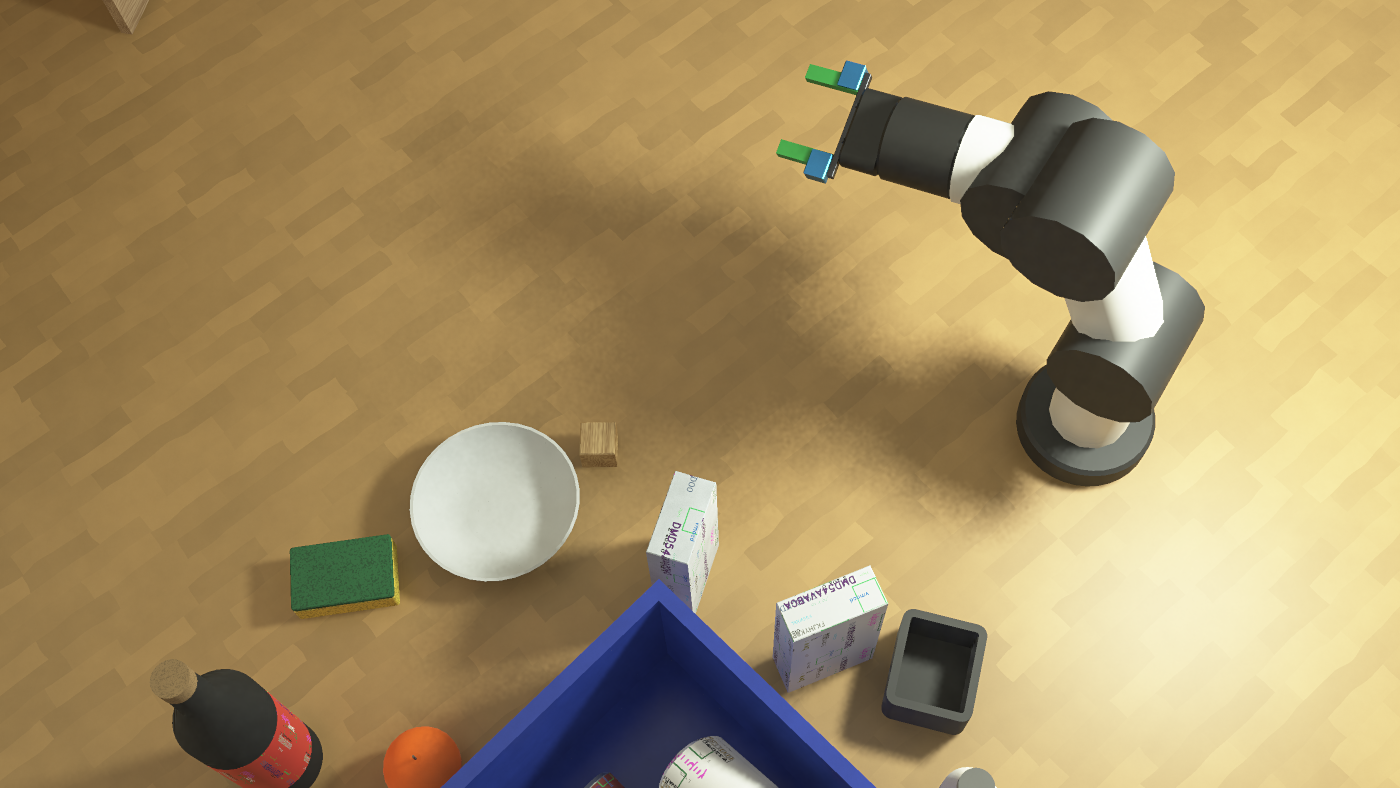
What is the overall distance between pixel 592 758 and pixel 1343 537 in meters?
0.758

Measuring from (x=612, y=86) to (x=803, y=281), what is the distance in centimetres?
33.5

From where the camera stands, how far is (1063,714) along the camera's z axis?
1387 millimetres

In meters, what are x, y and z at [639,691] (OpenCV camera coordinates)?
(-0.057, 0.281, 1.404)

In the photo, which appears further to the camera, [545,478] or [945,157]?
[545,478]

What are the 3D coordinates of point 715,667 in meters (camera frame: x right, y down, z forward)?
(0.013, 0.236, 1.283)

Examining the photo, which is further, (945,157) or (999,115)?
(999,115)

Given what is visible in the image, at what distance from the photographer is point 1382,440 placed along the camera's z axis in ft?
4.907

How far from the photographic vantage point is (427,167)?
166.6 centimetres

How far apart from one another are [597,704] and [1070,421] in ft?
1.720

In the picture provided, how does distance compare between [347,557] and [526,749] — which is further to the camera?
[347,557]

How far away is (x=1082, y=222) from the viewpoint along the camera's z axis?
115.3 centimetres

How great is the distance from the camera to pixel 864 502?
4.862 feet

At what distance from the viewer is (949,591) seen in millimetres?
1440

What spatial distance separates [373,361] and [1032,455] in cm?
68.6

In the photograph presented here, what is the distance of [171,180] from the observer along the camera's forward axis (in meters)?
1.668

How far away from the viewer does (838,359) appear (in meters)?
1.551
